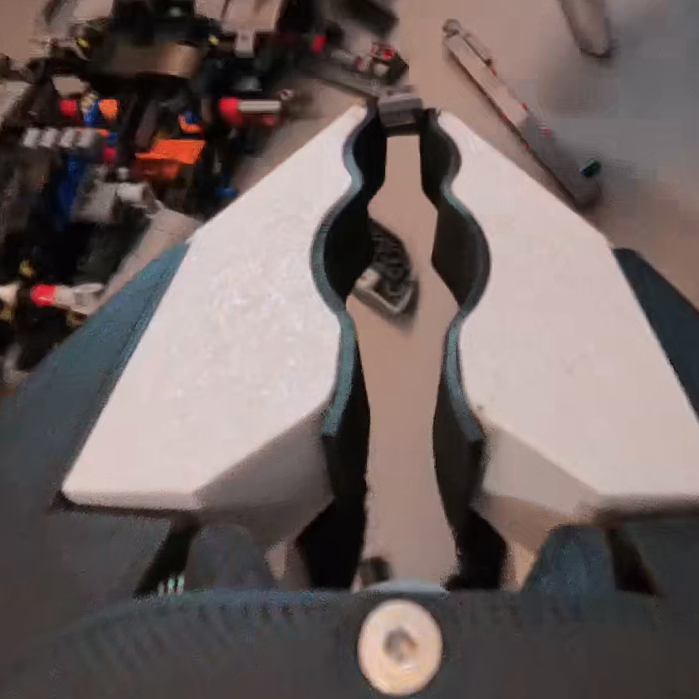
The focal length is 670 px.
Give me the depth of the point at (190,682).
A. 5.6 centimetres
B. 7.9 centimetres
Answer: A.
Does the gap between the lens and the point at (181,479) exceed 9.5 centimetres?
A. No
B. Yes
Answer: A.
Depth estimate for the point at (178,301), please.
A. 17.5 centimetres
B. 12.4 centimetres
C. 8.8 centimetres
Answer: C.
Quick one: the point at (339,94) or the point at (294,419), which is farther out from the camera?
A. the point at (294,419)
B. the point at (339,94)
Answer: B.
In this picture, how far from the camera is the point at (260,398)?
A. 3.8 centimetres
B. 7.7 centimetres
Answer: B.
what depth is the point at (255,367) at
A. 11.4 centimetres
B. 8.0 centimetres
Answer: B.
